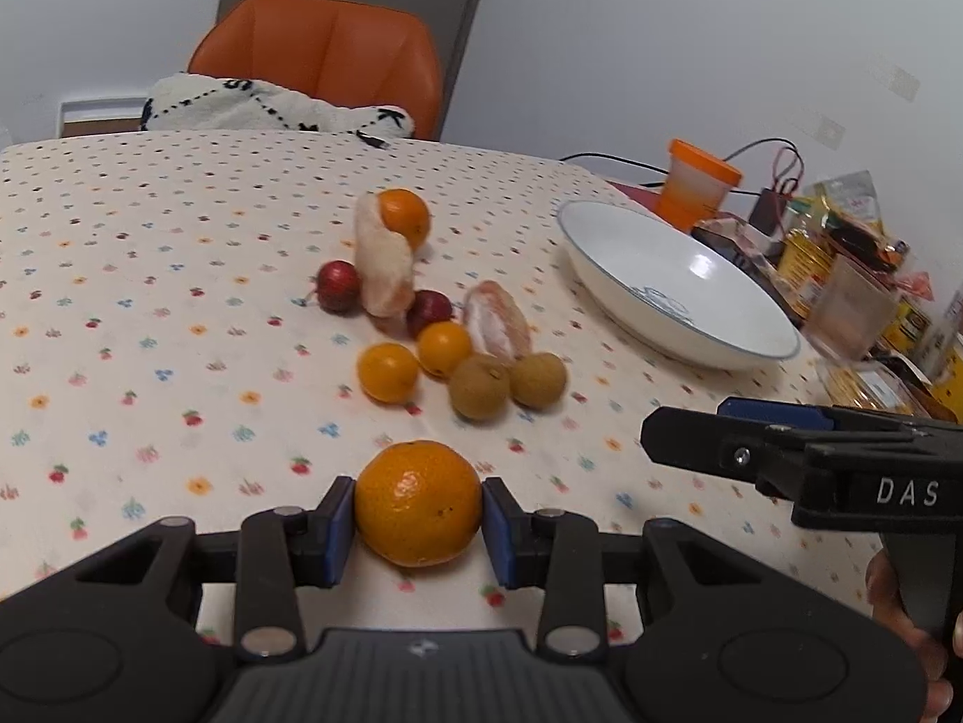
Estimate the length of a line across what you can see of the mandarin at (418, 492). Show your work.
Real span ≈ 3.7 cm
Edge pixels: (418, 440), (418, 568)
Span in the image = 568 - 440 = 128 px
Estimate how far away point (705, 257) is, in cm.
40.7
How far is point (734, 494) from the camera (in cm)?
22.4
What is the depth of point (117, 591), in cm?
6.3
